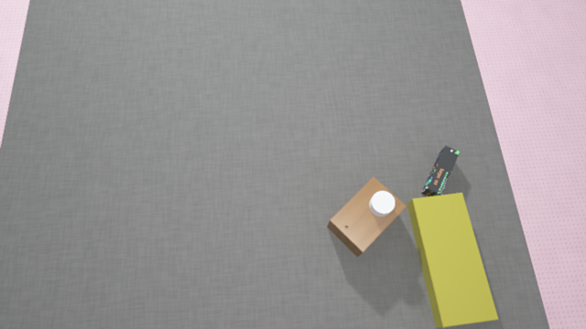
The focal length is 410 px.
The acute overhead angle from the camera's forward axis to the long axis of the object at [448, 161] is 27 degrees.
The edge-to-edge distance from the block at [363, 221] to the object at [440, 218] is 13 mm.
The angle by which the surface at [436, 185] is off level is 1 degree.
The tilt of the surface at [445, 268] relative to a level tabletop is 0 degrees.
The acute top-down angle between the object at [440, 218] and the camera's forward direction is 9 degrees.
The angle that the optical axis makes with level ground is 69 degrees.
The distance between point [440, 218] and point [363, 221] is 98 mm.
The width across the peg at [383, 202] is 27 mm.
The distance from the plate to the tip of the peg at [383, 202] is 16 mm.
